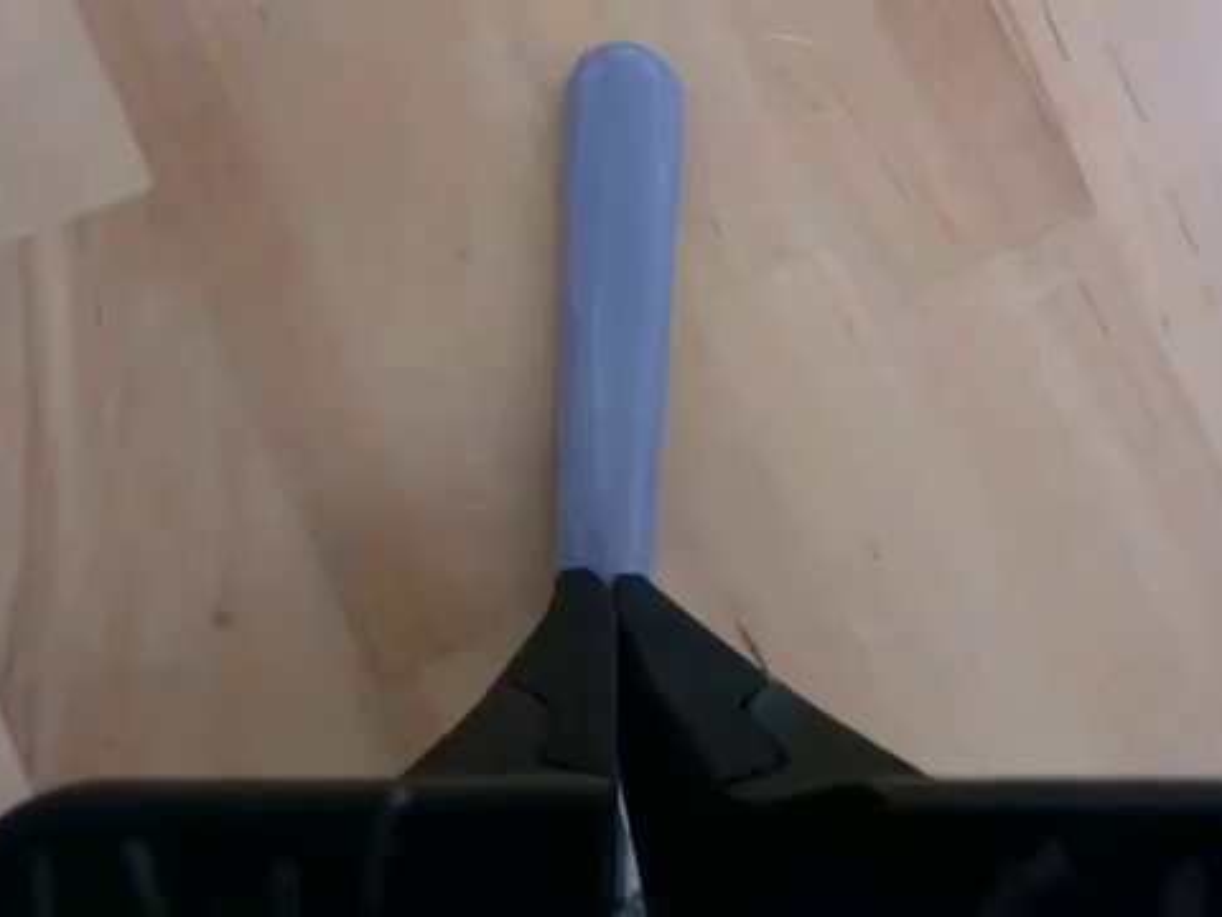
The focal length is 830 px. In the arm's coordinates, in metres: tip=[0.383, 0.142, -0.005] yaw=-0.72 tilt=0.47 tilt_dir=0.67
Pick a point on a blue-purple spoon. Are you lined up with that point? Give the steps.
Blue-purple spoon: pixel (619, 304)
Spot straight below the gripper: (607, 599)
Error right in the picture ≈ 0.001 m
Error up in the picture ≈ 0.040 m
Picture right, in the arm's axes = (cos(yaw), sin(yaw)) = (cos(-0.72), sin(-0.72)) = (0.752, -0.659)
Picture up, in the arm's axes = (-sin(yaw), cos(yaw)) = (0.659, 0.752)
Move = error right × picture right + error up × picture up = 0.001 × (0.752, -0.659) + 0.040 × (0.659, 0.752) = (0.027, 0.029) m
Goal = tip + move = (0.383, 0.142) + (0.027, 0.029) = (0.410, 0.171) m
Length of the move = √(0.027² + 0.029²) = 0.040 m
Lined up (within 0.02 m)? 0.040 ≥ 0.02, so no
